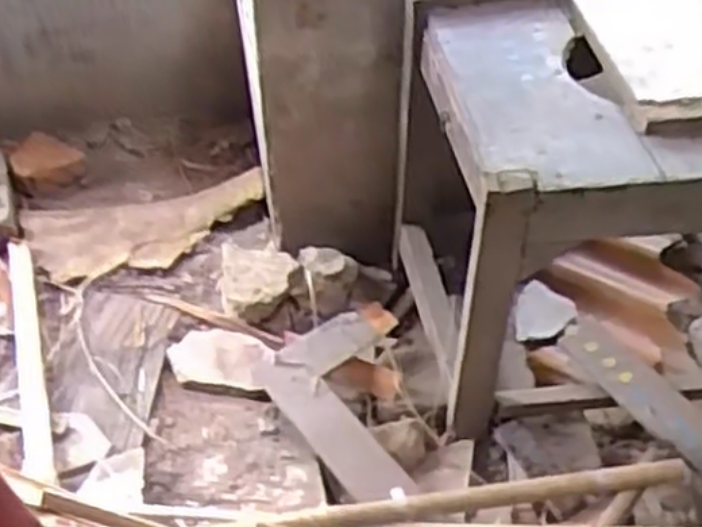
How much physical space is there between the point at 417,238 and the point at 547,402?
12.64 inches

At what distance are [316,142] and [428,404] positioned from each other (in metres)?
0.369

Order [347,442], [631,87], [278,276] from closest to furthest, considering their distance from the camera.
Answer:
[631,87] → [347,442] → [278,276]

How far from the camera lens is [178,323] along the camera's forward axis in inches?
53.53

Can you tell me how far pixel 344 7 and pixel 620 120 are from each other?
36.0 cm

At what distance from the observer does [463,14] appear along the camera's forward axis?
1.178m

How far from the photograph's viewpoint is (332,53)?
3.926 feet

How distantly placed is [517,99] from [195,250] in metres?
0.627

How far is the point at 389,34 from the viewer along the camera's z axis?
1.204 meters

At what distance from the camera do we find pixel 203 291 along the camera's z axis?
1409 mm

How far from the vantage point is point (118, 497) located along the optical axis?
114.1 centimetres

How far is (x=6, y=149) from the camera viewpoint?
5.342ft

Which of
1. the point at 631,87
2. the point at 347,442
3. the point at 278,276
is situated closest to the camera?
the point at 631,87

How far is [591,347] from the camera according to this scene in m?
1.216

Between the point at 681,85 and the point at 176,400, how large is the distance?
727 mm

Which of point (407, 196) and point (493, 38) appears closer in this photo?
point (493, 38)

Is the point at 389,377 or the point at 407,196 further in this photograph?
the point at 407,196

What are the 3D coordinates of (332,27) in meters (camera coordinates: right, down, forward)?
(-0.022, -0.280, 1.174)

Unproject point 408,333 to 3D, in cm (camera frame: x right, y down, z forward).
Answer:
(8.1, 9.8, 138.7)

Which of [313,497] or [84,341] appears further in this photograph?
[84,341]

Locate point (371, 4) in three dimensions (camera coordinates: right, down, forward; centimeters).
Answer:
(2.5, -30.5, 116.5)

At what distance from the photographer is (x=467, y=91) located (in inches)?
40.99

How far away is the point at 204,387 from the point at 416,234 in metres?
0.372
